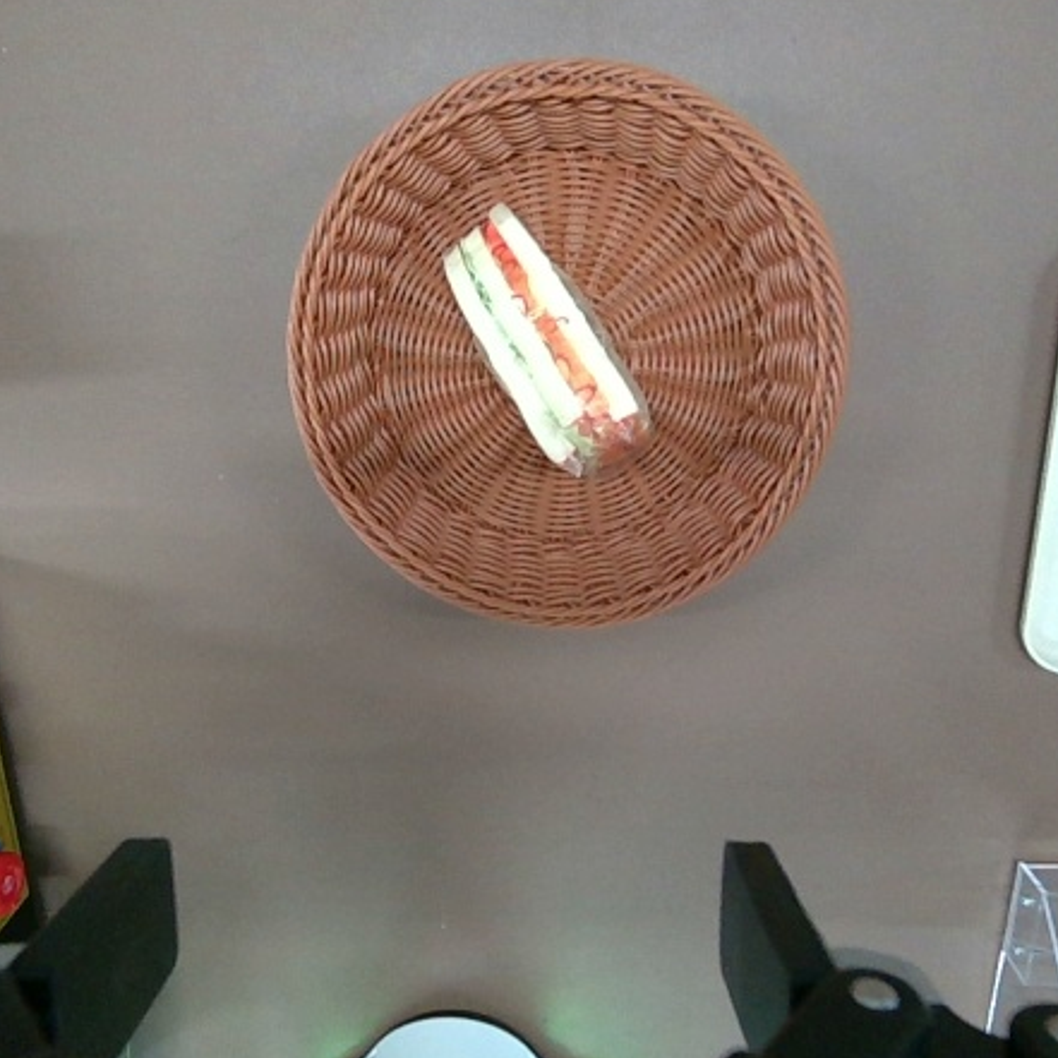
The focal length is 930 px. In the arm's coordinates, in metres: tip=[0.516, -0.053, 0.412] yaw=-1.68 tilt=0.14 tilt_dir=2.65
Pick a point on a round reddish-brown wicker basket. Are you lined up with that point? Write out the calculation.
Round reddish-brown wicker basket: at (648, 190)
Going straight down, the gripper lands at: (534, 450)
Offset right in the picture ≈ 0.062 m
Offset up in the picture ≈ 0.141 m
Picture right, in the arm's axes = (cos(yaw), sin(yaw)) = (cos(-1.68), sin(-1.68)) = (-0.109, -0.994)
Picture up, in the arm's axes = (-sin(yaw), cos(yaw)) = (0.994, -0.109)
Move = offset right × picture right + offset up × picture up = 0.062 × (-0.109, -0.994) + 0.141 × (0.994, -0.109) = (0.133, -0.077) m
New position = tip + move = (0.516, -0.053) + (0.133, -0.077) = (0.649, -0.130) m
Distance to move = √(0.133² + (-0.077)²) = 0.154 m
Lined up (within 0.02 m)? 0.154 ≥ 0.02, so no
